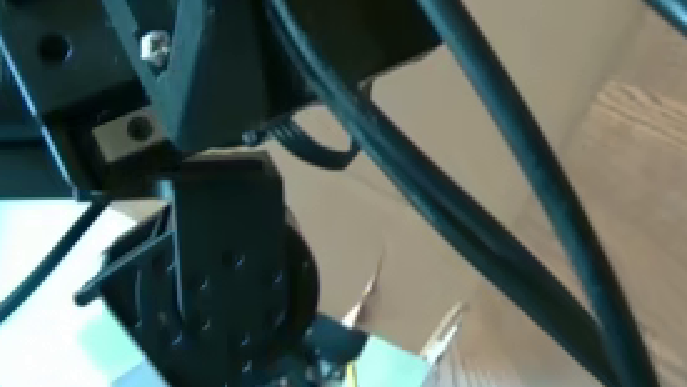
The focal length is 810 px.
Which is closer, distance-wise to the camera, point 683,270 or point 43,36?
point 43,36

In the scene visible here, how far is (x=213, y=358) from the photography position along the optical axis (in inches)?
10.85

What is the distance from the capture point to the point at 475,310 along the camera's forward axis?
88.9 cm

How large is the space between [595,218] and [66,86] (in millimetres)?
621

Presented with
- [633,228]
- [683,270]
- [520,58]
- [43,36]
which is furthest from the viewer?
[520,58]

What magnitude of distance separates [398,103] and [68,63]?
0.660 m

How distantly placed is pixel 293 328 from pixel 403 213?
23.84 inches

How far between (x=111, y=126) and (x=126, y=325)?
0.094 m

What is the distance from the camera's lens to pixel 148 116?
20.3 centimetres

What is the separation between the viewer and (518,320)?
784 mm

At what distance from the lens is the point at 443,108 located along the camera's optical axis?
2.787 feet

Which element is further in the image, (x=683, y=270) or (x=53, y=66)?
(x=683, y=270)

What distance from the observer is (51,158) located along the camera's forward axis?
268 millimetres

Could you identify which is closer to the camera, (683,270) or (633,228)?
(683,270)

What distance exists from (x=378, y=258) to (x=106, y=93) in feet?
2.304

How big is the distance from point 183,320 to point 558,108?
676mm

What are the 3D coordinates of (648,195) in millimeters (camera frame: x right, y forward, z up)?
(260, 669, -2)

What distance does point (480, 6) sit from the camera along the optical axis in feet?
2.712

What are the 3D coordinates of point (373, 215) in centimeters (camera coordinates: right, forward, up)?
(3.5, 87.5, -2.4)

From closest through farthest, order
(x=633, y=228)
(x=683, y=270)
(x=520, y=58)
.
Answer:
(x=683, y=270)
(x=633, y=228)
(x=520, y=58)

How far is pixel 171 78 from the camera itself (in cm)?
16.5

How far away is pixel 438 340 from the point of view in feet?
3.042

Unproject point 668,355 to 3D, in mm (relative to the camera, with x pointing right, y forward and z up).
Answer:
(231, 556, -115)
